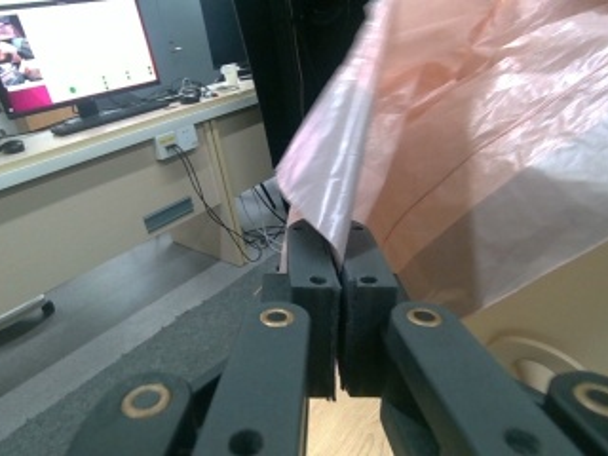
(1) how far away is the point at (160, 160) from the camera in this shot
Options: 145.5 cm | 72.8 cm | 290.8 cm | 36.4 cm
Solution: 145.5 cm
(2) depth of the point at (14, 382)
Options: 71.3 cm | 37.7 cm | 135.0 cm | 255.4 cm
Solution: 135.0 cm
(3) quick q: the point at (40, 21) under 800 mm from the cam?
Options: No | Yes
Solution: No
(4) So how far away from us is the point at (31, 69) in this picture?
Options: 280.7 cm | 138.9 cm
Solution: 138.9 cm
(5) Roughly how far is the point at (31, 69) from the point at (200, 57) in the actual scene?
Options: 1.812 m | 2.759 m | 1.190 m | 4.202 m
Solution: 4.202 m
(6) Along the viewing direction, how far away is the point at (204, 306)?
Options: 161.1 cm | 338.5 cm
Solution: 161.1 cm
